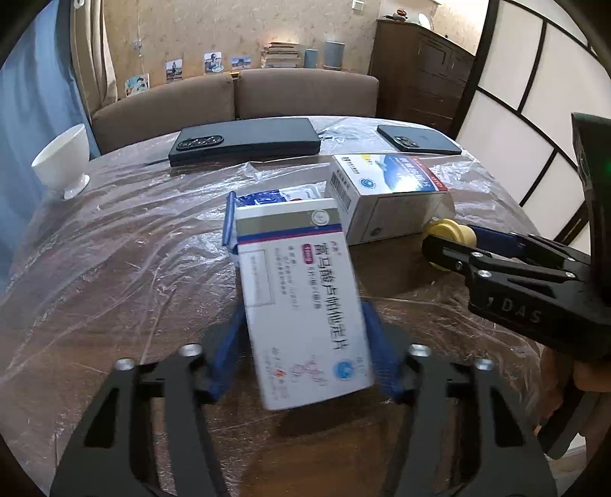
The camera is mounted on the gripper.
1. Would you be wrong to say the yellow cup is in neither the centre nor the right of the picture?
Yes
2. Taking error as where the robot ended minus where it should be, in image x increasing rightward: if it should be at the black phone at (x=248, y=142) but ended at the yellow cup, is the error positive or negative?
Positive
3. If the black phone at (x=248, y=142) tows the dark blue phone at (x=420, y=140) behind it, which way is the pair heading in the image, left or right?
Left
